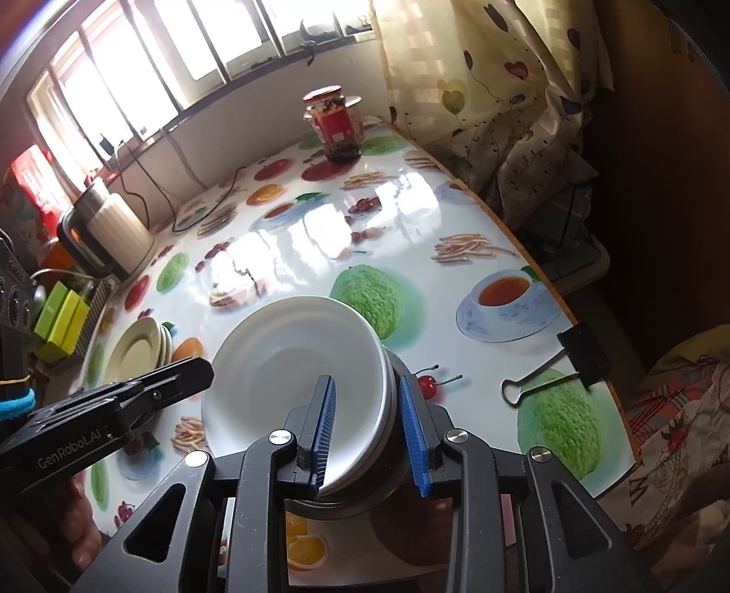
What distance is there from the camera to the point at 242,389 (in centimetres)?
15.1

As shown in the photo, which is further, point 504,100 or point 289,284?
point 504,100

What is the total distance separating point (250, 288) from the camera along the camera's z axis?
1.040 ft

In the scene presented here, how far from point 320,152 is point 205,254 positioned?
0.995ft

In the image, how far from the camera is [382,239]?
0.979ft

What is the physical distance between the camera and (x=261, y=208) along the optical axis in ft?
1.389

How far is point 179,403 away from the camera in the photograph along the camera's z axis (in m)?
0.253

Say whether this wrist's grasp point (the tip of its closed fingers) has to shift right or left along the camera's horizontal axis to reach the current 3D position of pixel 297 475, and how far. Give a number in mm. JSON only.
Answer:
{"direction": "left", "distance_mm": 20}

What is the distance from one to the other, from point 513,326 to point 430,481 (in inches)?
6.98

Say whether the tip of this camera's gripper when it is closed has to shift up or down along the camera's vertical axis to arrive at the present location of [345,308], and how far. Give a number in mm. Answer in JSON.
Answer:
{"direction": "up", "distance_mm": 38}

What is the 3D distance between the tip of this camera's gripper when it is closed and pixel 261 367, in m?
0.069

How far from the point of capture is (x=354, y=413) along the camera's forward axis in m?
0.123

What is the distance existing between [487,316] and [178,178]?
76.8cm

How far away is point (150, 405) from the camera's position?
0.104 m

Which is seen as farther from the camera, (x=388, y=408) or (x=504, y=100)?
(x=504, y=100)

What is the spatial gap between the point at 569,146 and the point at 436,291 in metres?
0.437

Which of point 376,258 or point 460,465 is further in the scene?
point 376,258

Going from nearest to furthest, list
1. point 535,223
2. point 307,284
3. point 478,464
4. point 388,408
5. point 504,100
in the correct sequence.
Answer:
point 478,464, point 388,408, point 307,284, point 504,100, point 535,223

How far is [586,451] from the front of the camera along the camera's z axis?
13.2 cm

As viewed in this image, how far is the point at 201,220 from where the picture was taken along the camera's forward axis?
0.488m

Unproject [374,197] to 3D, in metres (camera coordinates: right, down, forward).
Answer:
(0.013, -0.149, 0.350)

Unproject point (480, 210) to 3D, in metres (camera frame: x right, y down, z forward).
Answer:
(0.131, -0.113, 0.284)

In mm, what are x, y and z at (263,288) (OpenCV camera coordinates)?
(-117, -26, 310)

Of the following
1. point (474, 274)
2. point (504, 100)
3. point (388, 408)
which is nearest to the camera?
point (388, 408)

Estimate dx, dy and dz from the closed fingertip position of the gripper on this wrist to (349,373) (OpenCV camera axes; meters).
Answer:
(-0.008, -0.006, 0.006)

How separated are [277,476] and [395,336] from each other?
17.6 cm

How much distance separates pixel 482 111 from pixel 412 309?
1.429ft
